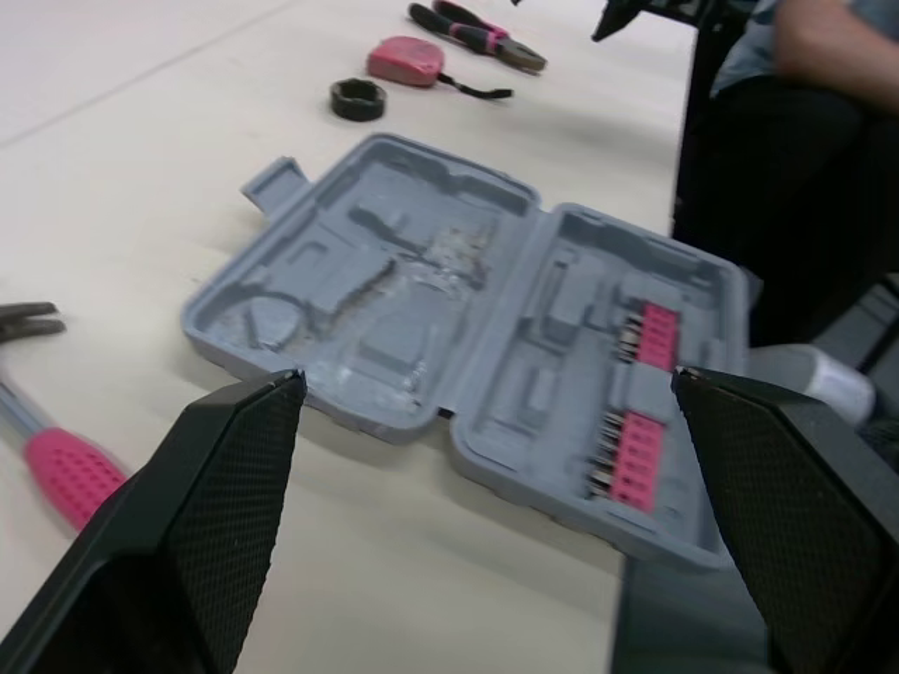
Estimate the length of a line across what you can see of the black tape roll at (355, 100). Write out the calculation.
Actual size ~ 3.9 cm
Opposite edges: (332, 100), (385, 100)
Size in the image = 385 - 332 = 53 px
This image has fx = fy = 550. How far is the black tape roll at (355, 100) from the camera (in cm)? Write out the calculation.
Depth = focal length * actual size / size in the image = 550 * 3.9 / 53 = 40.5 cm
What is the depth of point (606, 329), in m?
0.286
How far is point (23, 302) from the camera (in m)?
0.249
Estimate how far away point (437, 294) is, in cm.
28.9
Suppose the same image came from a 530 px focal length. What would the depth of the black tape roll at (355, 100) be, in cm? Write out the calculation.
Depth = focal length * actual size / size in the image = 530 * 3.9 / 53 = 39.0 cm
